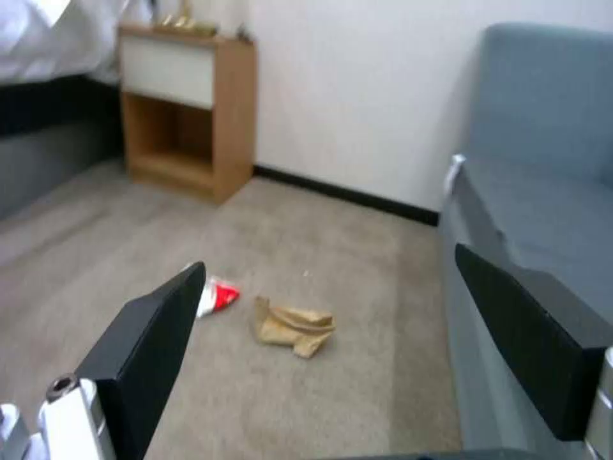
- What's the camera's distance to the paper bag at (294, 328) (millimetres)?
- 699 millimetres
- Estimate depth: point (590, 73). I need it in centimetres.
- 85.2 centimetres
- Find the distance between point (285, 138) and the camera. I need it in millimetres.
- 1365 millimetres
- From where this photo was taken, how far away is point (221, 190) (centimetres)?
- 118.1 centimetres
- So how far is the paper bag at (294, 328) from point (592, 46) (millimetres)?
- 967 millimetres
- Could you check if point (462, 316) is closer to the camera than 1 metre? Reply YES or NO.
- YES
